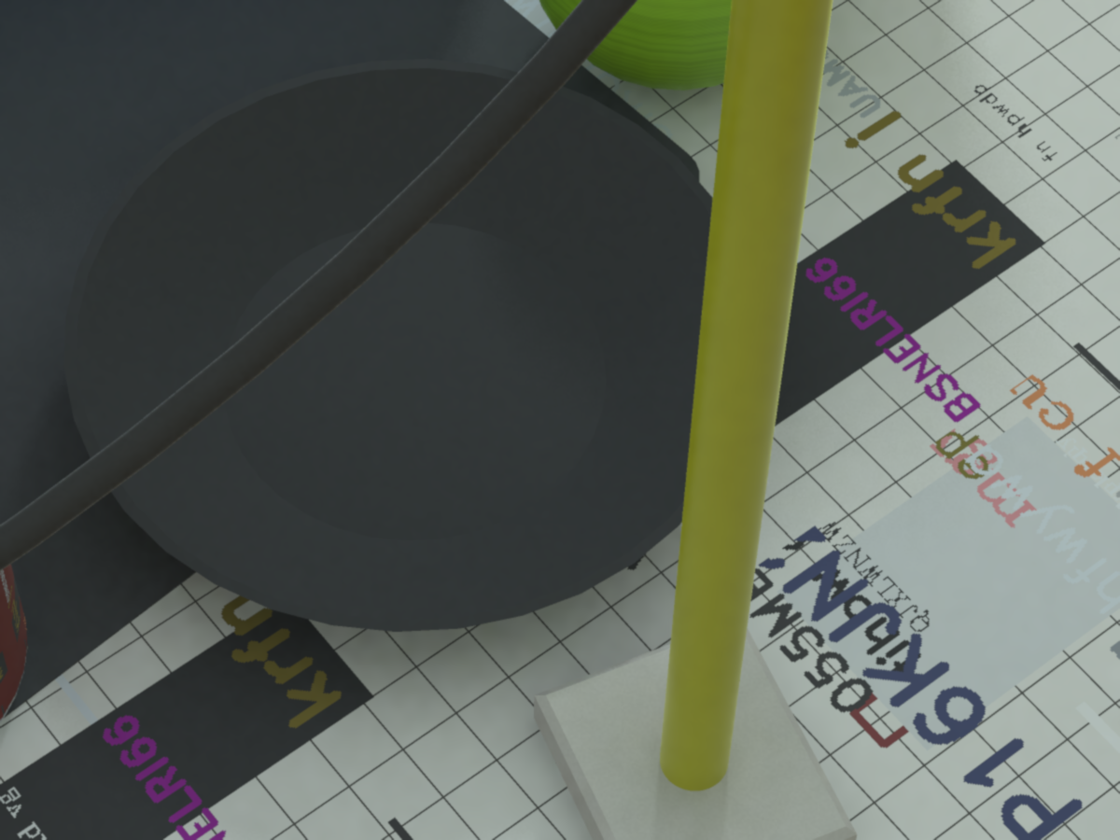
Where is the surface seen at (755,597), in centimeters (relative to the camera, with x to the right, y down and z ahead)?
(4.7, 4.2, 73.6)

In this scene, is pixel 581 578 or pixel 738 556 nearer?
pixel 738 556

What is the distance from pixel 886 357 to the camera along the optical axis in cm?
77.5

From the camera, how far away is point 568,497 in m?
0.742

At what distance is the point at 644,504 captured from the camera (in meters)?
0.728

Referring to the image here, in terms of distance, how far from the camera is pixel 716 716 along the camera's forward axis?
66.3 cm

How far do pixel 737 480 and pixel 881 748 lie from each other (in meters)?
0.154

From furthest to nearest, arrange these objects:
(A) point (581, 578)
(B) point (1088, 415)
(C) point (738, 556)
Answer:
(B) point (1088, 415)
(A) point (581, 578)
(C) point (738, 556)

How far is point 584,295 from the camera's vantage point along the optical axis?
2.550 ft

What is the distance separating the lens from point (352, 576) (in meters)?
0.722

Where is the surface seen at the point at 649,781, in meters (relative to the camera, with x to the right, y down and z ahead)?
(0.020, 0.081, 0.693)

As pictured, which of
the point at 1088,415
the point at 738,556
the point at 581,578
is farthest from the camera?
the point at 1088,415

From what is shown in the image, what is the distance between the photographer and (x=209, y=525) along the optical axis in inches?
28.53

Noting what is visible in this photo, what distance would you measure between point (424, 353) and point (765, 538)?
9.7cm

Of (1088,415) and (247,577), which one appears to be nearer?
(247,577)

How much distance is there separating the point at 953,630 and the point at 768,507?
54 mm

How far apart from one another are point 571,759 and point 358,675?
0.059 meters

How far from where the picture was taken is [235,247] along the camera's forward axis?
2.553ft

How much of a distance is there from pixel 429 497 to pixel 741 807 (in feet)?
0.371

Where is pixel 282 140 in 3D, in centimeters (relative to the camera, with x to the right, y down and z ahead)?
(-7.1, -7.1, 78.5)

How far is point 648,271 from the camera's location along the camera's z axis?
772 millimetres

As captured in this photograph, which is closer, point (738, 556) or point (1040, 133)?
point (738, 556)

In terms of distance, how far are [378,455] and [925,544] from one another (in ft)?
0.440
